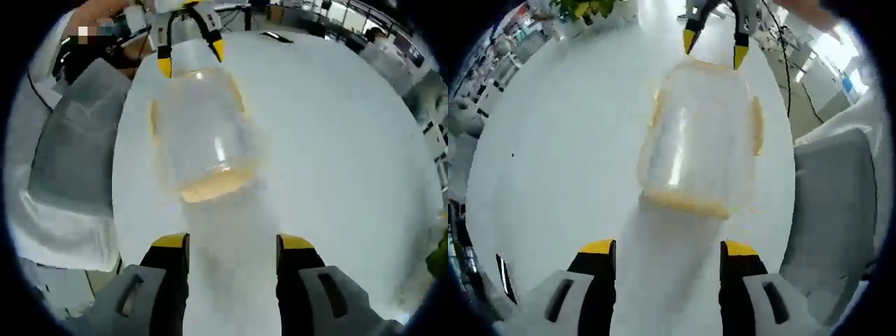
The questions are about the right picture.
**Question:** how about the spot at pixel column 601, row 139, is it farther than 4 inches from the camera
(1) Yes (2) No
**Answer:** (1) Yes

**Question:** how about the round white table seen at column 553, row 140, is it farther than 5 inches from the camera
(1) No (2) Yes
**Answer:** (2) Yes

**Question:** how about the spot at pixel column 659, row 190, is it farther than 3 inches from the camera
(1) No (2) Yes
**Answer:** (2) Yes

